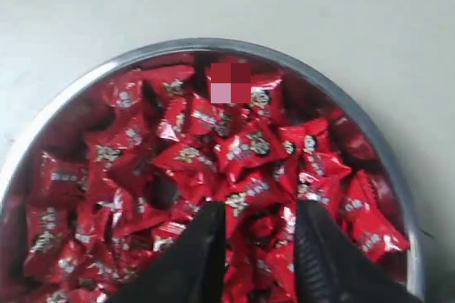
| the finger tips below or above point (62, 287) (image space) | Above |
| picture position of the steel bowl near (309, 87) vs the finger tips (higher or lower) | Higher |
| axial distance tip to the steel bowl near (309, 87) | 13 cm |
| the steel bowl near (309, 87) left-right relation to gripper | Right |
